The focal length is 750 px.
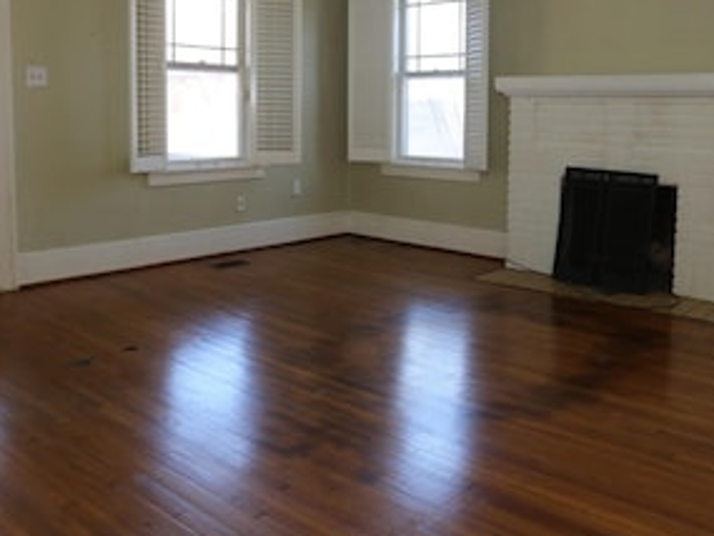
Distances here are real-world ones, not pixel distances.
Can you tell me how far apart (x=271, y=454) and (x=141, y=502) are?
481mm

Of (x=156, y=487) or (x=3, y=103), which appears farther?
(x=3, y=103)

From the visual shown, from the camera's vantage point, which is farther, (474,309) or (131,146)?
(131,146)

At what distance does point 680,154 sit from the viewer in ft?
15.5

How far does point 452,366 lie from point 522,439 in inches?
32.2

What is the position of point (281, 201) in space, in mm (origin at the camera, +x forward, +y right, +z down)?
(6618, -644, -603)

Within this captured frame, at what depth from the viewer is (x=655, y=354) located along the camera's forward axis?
3772 millimetres

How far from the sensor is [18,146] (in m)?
4.97

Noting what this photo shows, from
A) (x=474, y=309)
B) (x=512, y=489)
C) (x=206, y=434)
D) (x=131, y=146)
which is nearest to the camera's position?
(x=512, y=489)

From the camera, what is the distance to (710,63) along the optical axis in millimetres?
4713

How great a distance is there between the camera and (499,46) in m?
5.79

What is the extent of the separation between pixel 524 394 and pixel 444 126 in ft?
11.6

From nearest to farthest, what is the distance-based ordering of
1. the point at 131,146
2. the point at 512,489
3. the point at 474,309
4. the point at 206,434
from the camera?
1. the point at 512,489
2. the point at 206,434
3. the point at 474,309
4. the point at 131,146

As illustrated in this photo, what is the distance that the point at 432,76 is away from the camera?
6277 mm

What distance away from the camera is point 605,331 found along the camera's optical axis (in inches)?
163

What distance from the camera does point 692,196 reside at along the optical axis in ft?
15.4

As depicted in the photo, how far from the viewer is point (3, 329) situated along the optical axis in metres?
4.28

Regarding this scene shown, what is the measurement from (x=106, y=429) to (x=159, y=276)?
8.50 feet

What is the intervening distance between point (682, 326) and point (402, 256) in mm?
2513

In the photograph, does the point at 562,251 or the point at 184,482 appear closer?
the point at 184,482

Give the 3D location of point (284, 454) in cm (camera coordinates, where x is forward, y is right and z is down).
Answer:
(277, -25, 65)

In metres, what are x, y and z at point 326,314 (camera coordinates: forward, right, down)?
(4.53, -0.17, 0.26)

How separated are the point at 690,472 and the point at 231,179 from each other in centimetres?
446
